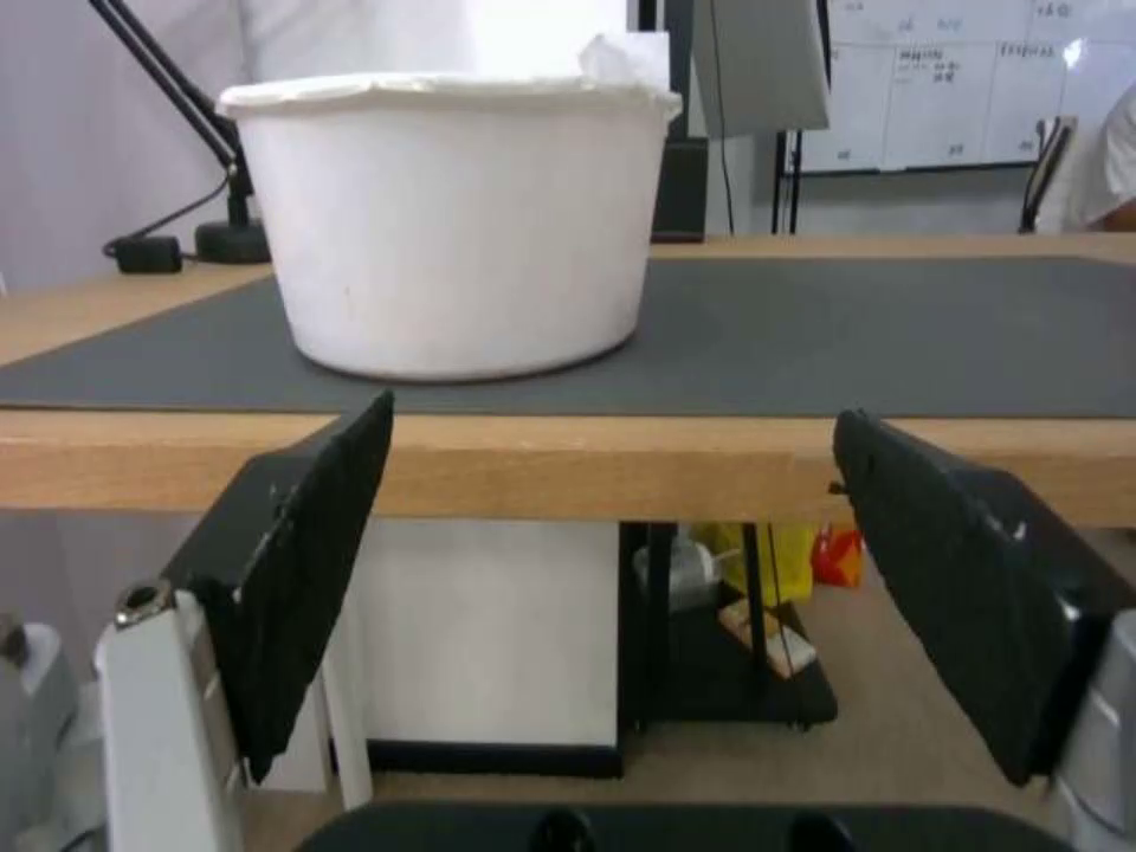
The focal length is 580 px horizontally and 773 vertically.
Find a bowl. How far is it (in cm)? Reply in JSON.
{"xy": [457, 226], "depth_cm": 25.0}
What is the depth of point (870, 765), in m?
1.145
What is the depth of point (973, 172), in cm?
276.1
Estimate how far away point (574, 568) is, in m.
1.039
